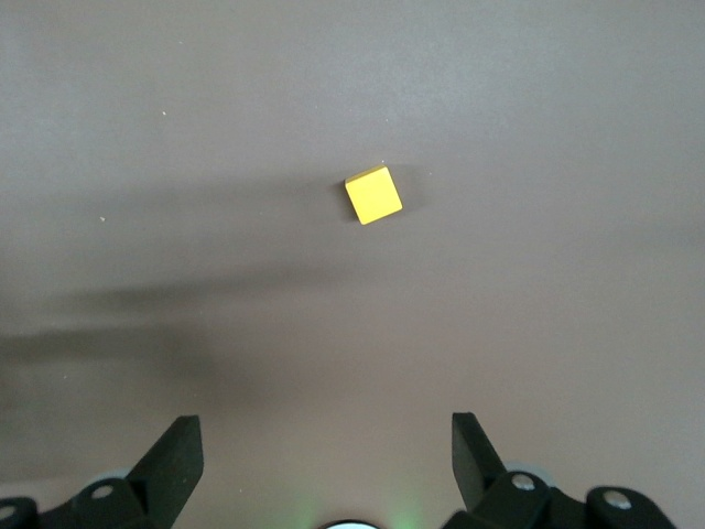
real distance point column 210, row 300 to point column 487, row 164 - 38.4 cm
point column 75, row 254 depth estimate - 52.9 cm
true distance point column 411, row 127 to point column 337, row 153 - 9.0 cm
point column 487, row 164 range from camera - 50.4 cm
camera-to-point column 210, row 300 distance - 55.1 cm
